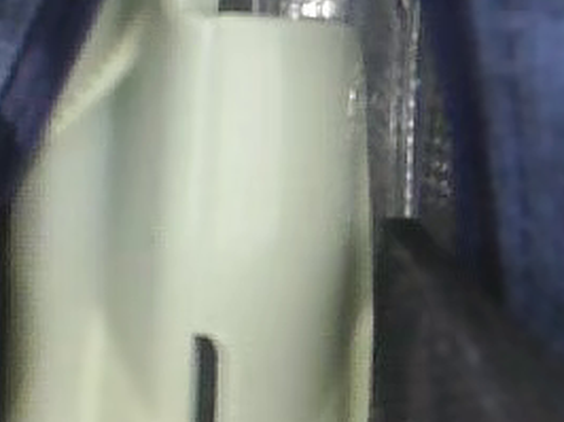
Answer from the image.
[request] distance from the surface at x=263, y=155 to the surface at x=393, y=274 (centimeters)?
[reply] 2.2 cm
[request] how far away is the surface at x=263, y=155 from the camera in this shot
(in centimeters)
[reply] 9.2 cm
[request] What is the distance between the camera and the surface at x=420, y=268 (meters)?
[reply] 0.105 m
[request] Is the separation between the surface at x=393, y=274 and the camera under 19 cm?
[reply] Yes
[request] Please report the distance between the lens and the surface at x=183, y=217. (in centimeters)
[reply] 9.2 cm
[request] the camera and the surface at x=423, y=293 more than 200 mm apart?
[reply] No
